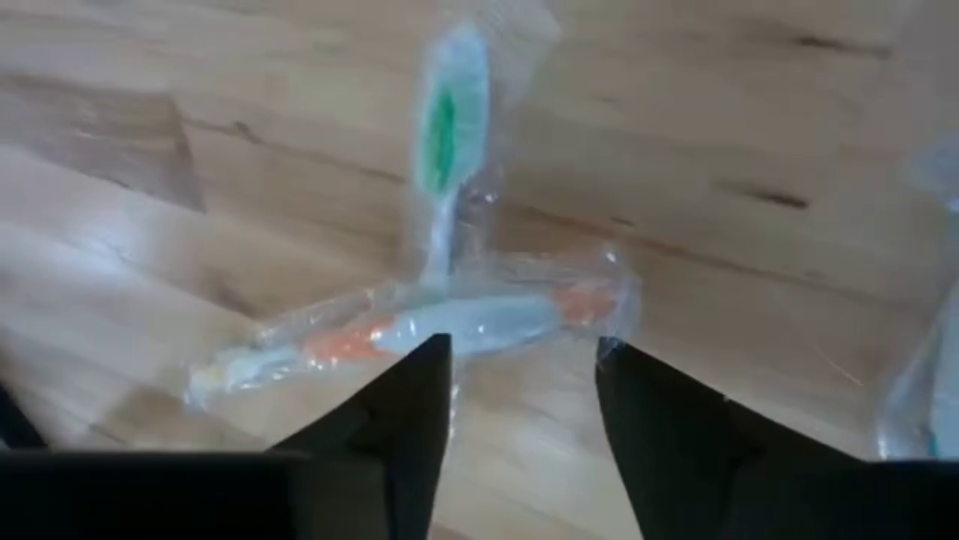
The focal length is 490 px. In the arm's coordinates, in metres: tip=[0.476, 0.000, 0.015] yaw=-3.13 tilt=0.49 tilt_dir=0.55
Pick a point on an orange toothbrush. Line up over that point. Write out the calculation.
Orange toothbrush: at (412, 326)
Spot straight below the gripper: (545, 316)
Gap right in the picture ≈ -0.038 m
Gap up in the picture ≈ -0.016 m
Picture right, in the arm's axes = (cos(yaw), sin(yaw)) = (cos(-3.13), sin(-3.13)) = (-1.000, -0.012)
Picture up, in the arm's axes = (-sin(yaw), cos(yaw)) = (0.012, -1.000)
Move = gap right * picture right + gap up * picture up = -0.038 * (-1.000, -0.012) + (-0.016) * (0.012, -1.000) = (0.038, 0.016) m
Goal = tip + move = (0.476, 0.000) + (0.038, 0.016) = (0.514, 0.016) m
Length of the move = sqrt(0.038^2 + 0.016^2) = 0.041 m
Lined up already (within 0.02 m)? 0.041 >= 0.02, so no
